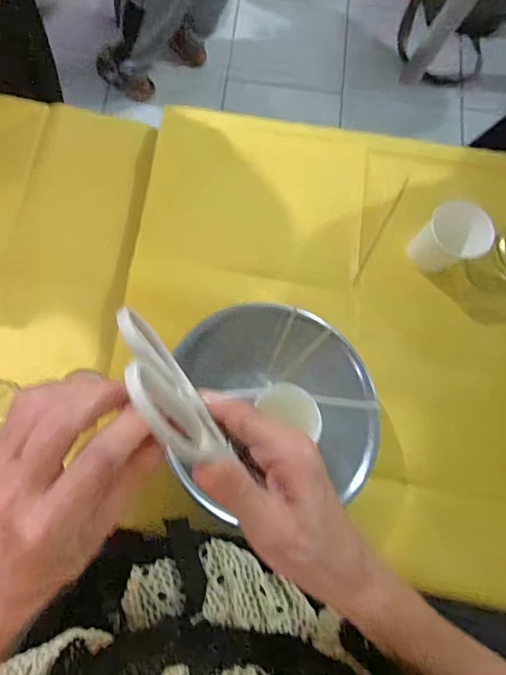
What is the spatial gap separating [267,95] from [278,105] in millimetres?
48

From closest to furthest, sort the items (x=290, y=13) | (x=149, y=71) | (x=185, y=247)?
(x=185, y=247), (x=149, y=71), (x=290, y=13)

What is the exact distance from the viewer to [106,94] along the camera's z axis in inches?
56.49

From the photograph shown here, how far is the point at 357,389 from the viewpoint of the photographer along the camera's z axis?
0.576 meters

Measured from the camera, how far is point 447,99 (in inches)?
59.96

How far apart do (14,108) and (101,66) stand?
0.914 meters

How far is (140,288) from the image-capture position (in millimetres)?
617

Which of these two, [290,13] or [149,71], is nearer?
[149,71]

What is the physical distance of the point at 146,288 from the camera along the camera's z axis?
62.0 cm

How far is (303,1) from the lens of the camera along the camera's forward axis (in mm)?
1572

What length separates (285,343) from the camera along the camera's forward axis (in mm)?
581

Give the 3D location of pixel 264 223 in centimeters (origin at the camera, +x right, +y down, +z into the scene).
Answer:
(0.7, -16.0, 64.0)

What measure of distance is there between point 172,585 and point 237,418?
8.83 inches

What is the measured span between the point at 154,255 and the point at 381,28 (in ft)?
4.776

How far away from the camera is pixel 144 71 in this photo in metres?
1.366

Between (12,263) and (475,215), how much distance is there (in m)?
0.633

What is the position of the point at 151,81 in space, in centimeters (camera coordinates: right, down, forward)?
(-33.5, -83.2, 140.2)

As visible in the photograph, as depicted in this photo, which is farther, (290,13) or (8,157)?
(290,13)

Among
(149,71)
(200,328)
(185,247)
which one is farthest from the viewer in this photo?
(149,71)

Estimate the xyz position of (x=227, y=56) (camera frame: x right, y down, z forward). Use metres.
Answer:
(-0.097, -0.959, 1.510)

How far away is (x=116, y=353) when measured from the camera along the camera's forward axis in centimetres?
59.1

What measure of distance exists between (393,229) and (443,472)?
33.4 centimetres
